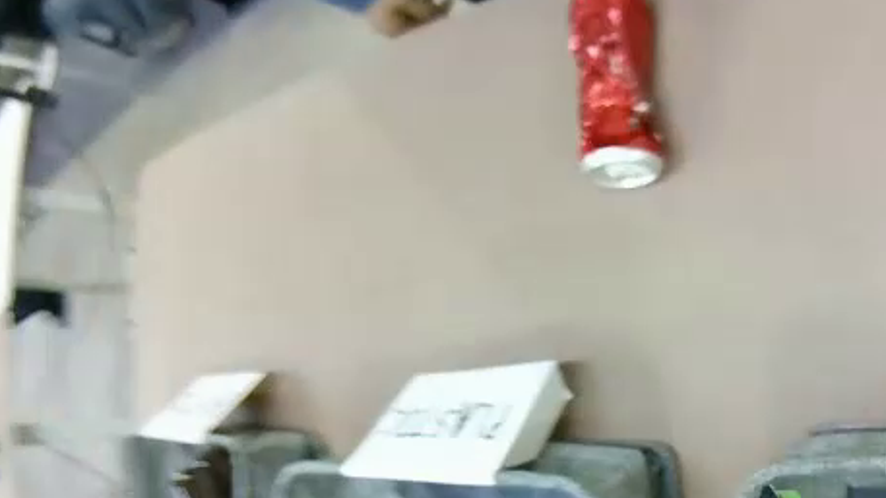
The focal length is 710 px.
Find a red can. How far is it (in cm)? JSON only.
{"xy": [611, 16], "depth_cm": 40.8}
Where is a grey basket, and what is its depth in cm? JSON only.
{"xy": [836, 469], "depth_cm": 29.3}
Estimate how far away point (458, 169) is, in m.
0.538
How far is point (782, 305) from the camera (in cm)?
40.0
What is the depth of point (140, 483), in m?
0.721
